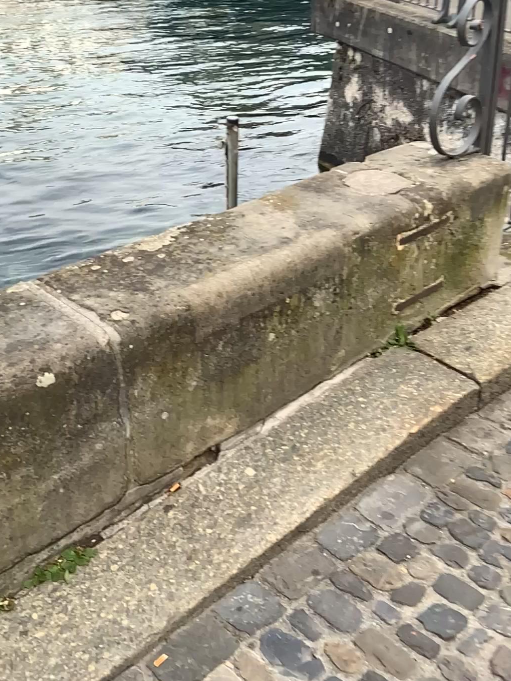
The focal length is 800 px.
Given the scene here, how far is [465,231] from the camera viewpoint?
2599 mm

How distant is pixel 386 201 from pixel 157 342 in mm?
1009

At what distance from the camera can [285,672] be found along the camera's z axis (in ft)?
5.68

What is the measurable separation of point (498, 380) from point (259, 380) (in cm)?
77

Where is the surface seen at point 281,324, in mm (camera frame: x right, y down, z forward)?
(73, -45, 2234)

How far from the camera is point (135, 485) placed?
2122 millimetres

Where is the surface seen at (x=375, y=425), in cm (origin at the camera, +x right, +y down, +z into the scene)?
(35, 25, 235)

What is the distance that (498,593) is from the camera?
189 cm

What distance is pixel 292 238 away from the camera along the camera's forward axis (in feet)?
7.47

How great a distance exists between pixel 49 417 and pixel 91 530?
388mm

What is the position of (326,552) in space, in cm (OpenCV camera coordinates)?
(18, 53, 202)

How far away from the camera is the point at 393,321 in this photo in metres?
2.60

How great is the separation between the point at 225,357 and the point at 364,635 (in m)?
0.74

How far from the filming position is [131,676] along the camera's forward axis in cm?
173

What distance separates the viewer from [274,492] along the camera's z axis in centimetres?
214

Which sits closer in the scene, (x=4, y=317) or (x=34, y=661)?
(x=34, y=661)

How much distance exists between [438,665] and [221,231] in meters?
1.25

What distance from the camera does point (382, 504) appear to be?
2161mm

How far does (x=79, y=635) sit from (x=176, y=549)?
11.9 inches
